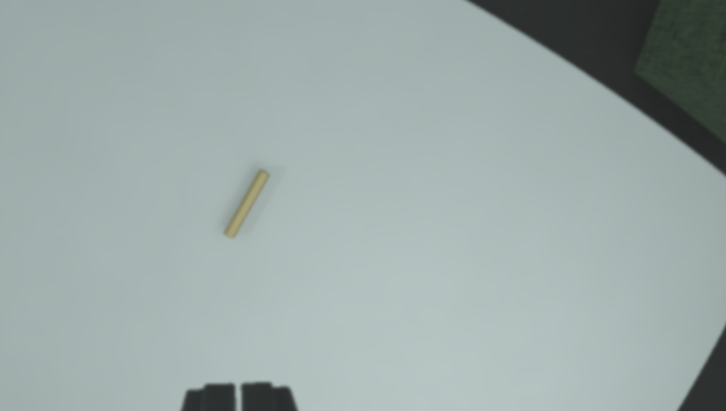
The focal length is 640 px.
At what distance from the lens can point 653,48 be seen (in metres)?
1.451

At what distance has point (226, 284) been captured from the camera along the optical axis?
1.334 ft

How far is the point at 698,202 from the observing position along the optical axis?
19.10 inches

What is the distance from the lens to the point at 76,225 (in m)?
0.374

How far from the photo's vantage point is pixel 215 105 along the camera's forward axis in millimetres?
380

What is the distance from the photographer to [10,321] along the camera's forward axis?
1.235ft

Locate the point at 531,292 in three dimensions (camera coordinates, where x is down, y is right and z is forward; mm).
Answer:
(63, 127, 462)

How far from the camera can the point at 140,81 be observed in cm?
36.6

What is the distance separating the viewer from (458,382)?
0.465m

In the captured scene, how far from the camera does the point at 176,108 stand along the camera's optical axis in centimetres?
37.5
